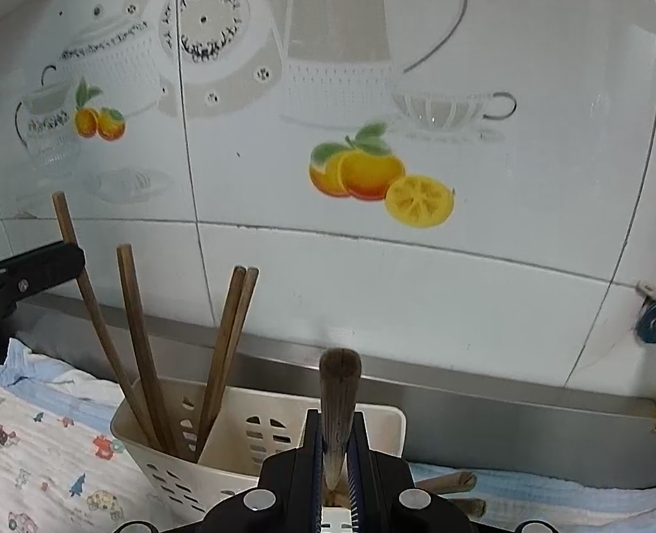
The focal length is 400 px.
range to the cartoon-print cloth at pixel column 25, row 485 (mm): 299
the holder at pixel column 226, row 445 z-depth (mm): 276
the steel ledge at pixel column 525, row 401 depth (mm): 289
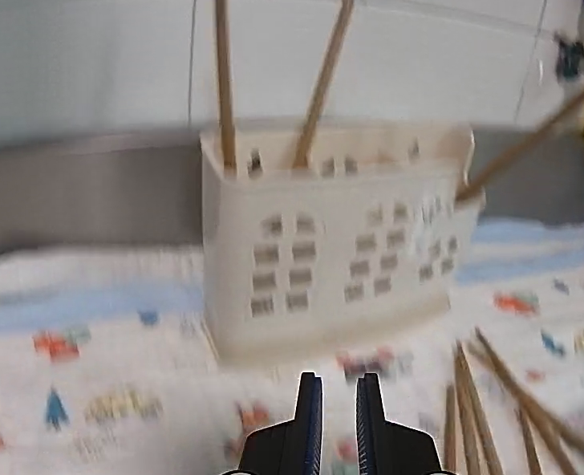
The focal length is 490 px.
range to the spot at pixel column 76, row 371 (mm): 303
the spot at pixel column 265, row 93 z-depth (mm): 389
the spot at pixel column 510, row 306 depth (mm): 404
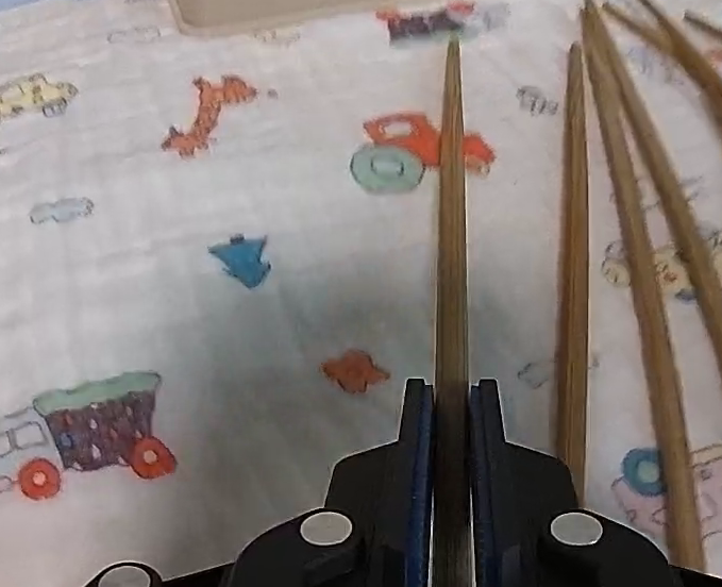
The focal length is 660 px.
range to the brown chopstick at pixel column 450, row 205 (mm): 187
the spot at pixel column 27, row 339 z-depth (mm): 162
the spot at pixel column 600, row 548 depth (mm): 72
